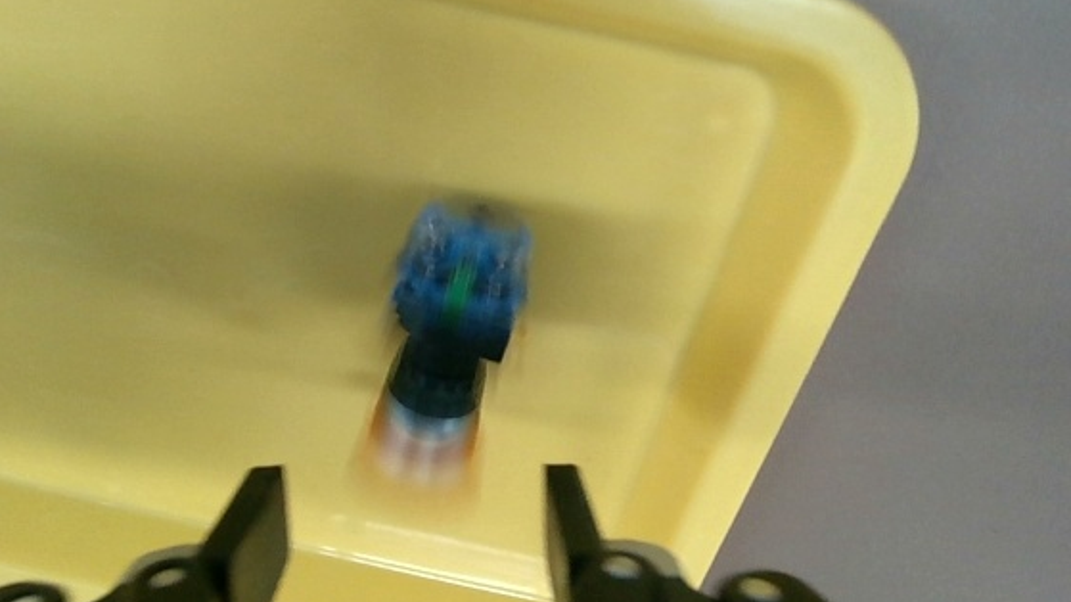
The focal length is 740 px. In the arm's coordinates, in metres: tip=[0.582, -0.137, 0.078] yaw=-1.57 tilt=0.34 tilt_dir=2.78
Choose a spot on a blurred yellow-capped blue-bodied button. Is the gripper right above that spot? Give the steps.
Blurred yellow-capped blue-bodied button: pixel (453, 324)
Going straight down, the gripper lands at: (441, 376)
Error right in the picture ≈ 0.003 m
Error up in the picture ≈ 0.015 m
Picture right, in the arm's axes = (cos(yaw), sin(yaw)) = (cos(-1.57), sin(-1.57)) = (0.001, -1.000)
Picture up, in the arm's axes = (-sin(yaw), cos(yaw)) = (1.000, 0.001)
Move = error right × picture right + error up × picture up = 0.003 × (0.001, -1.000) + 0.015 × (1.000, 0.001) = (0.015, -0.003) m
Goal = tip + move = (0.582, -0.137) + (0.015, -0.003) = (0.597, -0.140) m
Distance to move = √(0.015² + (-0.003)²) = 0.015 m
Lined up (within 0.02 m)? 0.015 < 0.02, so yes
